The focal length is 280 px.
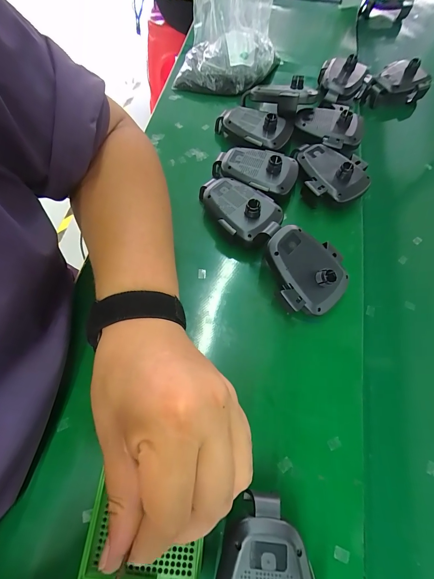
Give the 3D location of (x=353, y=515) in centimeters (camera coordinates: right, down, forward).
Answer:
(12.2, 20.3, 24.8)

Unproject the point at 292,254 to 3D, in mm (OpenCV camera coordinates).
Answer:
(81, -38, 300)

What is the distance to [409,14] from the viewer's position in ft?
2.07

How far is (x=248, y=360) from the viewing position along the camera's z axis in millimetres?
298

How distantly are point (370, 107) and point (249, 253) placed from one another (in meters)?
0.41

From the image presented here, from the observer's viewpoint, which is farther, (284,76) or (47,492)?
(284,76)

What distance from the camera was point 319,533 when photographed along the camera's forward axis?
9.43 inches

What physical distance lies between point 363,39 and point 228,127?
21.03 inches

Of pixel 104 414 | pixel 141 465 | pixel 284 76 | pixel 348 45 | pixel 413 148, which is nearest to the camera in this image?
pixel 141 465

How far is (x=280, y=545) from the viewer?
187mm

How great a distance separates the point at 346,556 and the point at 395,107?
0.66 m

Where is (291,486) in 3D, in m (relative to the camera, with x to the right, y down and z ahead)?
(0.068, 0.180, 0.253)

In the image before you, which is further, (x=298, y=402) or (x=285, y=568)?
(x=298, y=402)

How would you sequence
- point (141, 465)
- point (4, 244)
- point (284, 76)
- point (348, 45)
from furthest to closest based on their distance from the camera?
point (348, 45) → point (284, 76) → point (4, 244) → point (141, 465)

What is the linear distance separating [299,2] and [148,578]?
3.460 feet

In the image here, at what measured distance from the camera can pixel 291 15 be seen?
64.2 centimetres

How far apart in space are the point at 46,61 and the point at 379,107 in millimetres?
543

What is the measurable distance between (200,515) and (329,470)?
0.584ft

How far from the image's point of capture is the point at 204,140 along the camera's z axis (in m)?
0.43

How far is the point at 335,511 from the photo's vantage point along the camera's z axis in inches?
9.75

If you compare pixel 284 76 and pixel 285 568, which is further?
pixel 284 76

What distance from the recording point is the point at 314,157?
1.258 ft

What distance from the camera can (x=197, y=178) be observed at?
0.40m
